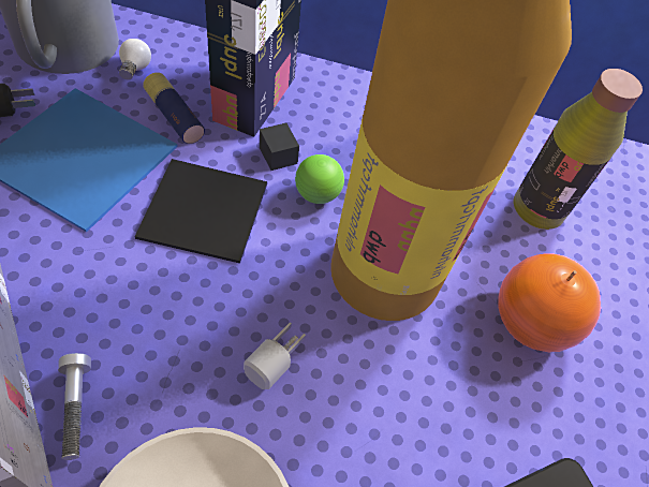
Is point (45, 30) farther from the camera than the bottle seen at (577, 150), or is it the other way around? Answer: Point (45, 30)
At what distance from the camera does the battery seen at (174, 108) appear? Answer: Approximately 51.8 cm
How far from the camera would you say the block seen at (279, 146) is? Answer: Approximately 50.5 cm
From the camera, how far is point (80, 226)? Answer: Approximately 46.4 cm
For this image, is the camera closer to the bolt seen at (73, 400) or not, when compared with point (104, 112)? True or false? Answer: True
